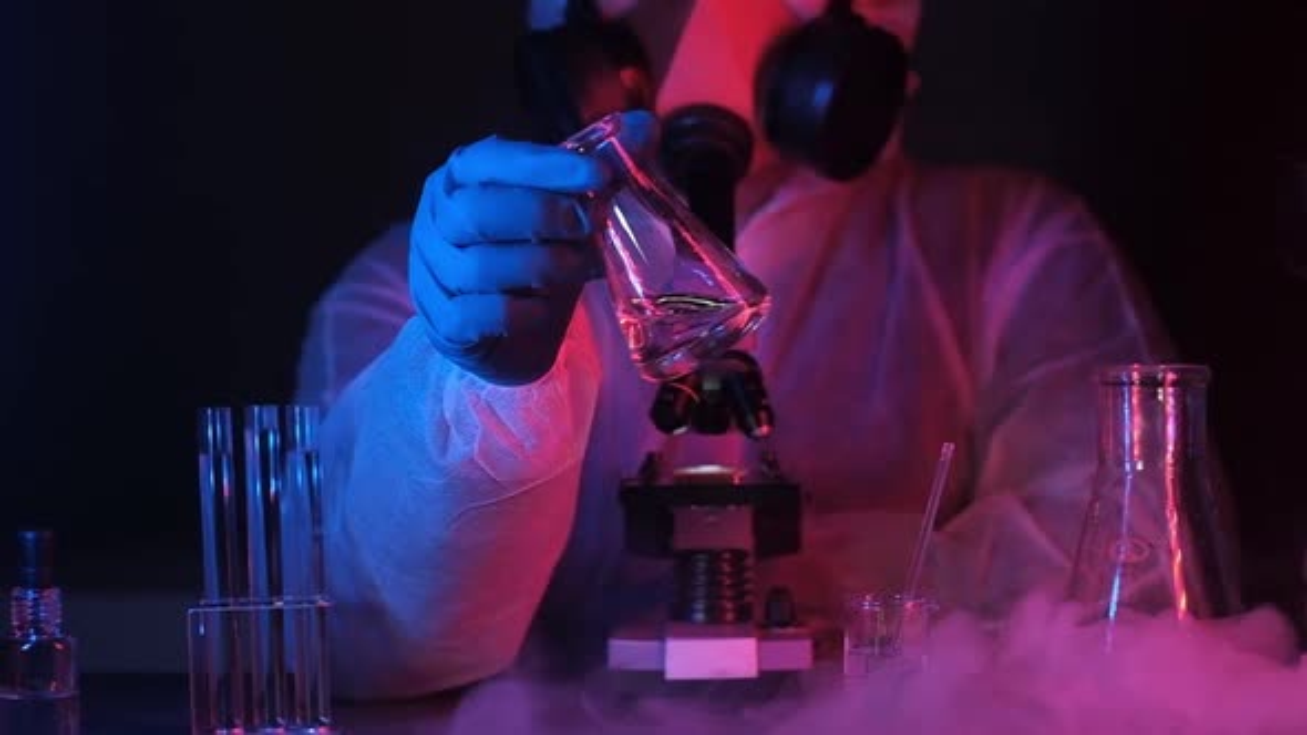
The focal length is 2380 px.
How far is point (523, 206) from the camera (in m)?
1.023
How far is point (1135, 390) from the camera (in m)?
1.016
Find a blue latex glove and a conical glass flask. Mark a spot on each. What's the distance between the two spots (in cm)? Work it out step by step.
Blue latex glove: pixel (508, 251), depth ≈ 104.9 cm
Conical glass flask: pixel (1155, 503), depth ≈ 102.6 cm
Difference in the image plane ≈ 30.1 cm
Depth difference = 104.9 - 102.6 = 2.3 cm
Total distance = √(difference in the image plane² + depth difference²) = √(30.1² + 2.3²) = 30.2 cm
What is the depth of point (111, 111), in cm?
157.5
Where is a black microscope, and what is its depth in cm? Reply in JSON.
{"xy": [714, 494], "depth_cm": 121.9}
